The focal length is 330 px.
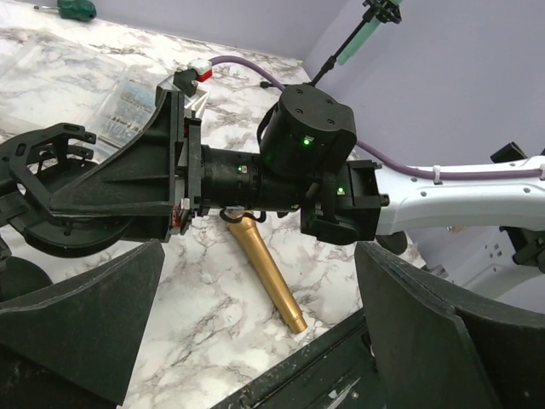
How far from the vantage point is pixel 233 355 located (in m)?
0.459

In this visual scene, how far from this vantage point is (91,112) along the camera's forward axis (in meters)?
0.528

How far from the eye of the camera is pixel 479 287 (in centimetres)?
44.6

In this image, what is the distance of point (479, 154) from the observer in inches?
30.29

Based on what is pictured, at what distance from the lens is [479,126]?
0.760 meters

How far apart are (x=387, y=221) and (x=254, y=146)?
441 mm

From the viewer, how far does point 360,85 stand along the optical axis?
953 millimetres

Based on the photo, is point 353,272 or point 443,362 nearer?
point 443,362

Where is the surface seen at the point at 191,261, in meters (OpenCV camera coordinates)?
(-0.124, 0.078, 0.496)

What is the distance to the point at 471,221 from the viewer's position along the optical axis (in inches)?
13.02

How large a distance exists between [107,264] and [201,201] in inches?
7.10

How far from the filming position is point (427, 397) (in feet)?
0.268

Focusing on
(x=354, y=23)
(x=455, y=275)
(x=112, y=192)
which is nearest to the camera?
(x=112, y=192)

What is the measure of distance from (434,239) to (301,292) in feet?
1.588

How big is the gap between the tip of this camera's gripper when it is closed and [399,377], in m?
0.074

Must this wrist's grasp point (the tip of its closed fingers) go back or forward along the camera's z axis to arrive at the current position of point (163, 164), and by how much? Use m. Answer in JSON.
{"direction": "forward", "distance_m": 0.107}

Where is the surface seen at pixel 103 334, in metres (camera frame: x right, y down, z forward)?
(-0.051, 0.037, 0.098)

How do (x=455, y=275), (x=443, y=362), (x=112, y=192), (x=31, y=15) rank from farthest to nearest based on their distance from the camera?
(x=31, y=15)
(x=455, y=275)
(x=112, y=192)
(x=443, y=362)

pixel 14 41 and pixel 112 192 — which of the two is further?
pixel 14 41

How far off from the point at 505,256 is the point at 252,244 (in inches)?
13.52

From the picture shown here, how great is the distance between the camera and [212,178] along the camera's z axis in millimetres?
285

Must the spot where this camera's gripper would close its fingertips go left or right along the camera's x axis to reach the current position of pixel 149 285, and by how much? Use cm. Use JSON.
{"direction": "left", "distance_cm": 4.5}

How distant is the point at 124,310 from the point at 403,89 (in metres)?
0.917

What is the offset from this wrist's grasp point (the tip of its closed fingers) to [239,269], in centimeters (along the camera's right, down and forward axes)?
(-5.0, 7.9, 38.6)

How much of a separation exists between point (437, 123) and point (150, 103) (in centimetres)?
66.7

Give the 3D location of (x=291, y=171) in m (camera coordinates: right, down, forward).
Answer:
(0.014, -0.031, 0.285)

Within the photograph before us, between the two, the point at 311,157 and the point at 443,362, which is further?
the point at 311,157
